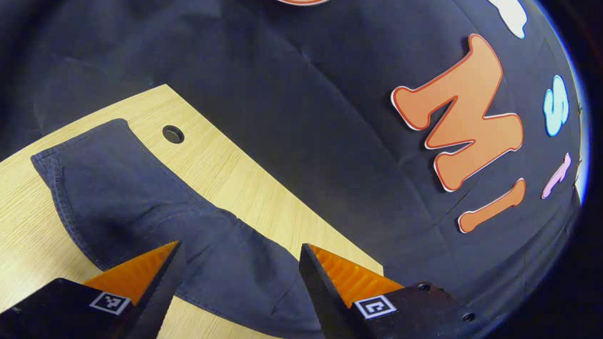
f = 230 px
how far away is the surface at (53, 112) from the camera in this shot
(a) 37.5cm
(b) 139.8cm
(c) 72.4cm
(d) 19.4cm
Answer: (a)
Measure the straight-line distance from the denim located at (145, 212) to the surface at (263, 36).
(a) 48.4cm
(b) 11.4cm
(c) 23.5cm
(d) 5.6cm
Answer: (a)
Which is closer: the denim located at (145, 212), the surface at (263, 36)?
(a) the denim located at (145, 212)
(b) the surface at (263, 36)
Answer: (a)
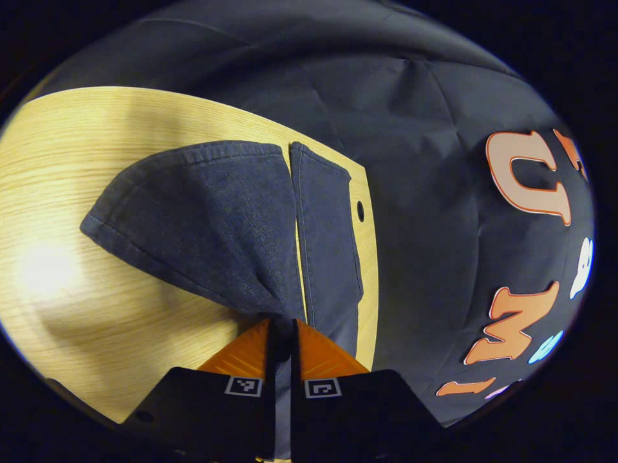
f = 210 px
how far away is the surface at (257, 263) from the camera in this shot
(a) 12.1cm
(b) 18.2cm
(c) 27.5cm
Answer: (b)
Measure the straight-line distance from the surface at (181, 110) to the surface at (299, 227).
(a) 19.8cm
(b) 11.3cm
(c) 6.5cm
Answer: (a)
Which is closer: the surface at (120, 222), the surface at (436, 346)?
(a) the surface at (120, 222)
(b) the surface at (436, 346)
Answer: (a)
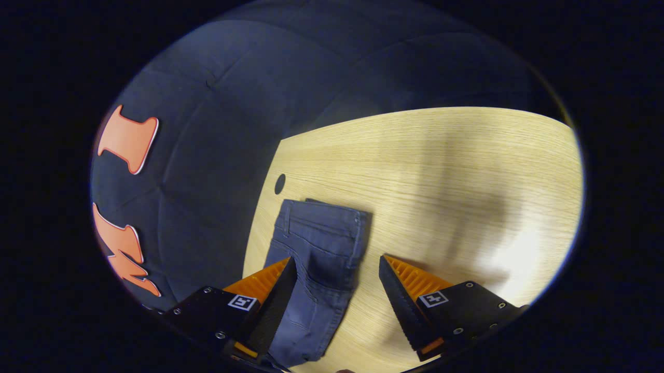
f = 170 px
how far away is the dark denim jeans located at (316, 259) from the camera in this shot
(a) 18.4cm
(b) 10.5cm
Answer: (a)
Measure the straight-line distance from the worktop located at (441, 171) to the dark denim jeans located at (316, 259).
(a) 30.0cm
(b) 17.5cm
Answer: (b)
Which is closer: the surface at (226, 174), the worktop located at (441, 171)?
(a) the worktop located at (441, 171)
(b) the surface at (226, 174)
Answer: (a)
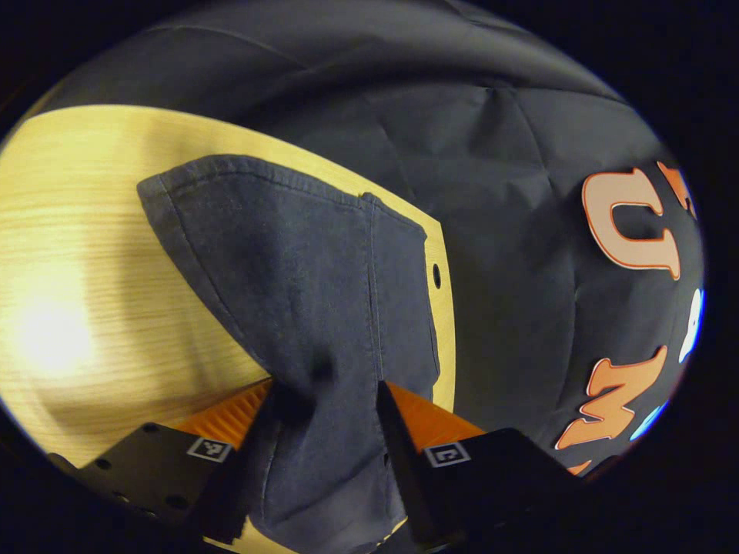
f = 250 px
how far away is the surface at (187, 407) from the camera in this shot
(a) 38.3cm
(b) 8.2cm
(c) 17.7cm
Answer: (b)
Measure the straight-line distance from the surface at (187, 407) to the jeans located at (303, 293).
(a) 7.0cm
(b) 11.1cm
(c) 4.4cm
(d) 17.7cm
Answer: (b)
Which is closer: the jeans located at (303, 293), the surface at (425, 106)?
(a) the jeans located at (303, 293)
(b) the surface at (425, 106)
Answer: (a)
